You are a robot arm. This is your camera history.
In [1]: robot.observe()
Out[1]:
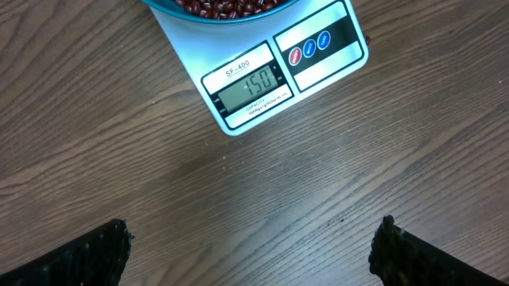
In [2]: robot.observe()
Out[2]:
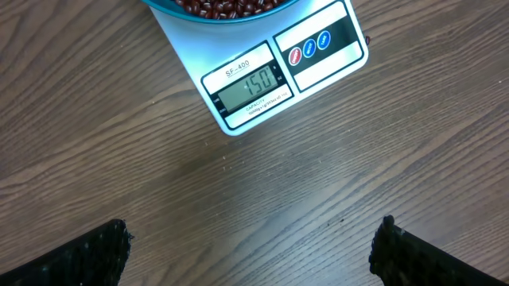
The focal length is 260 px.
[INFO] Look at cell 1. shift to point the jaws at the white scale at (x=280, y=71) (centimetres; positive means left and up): -2, +3
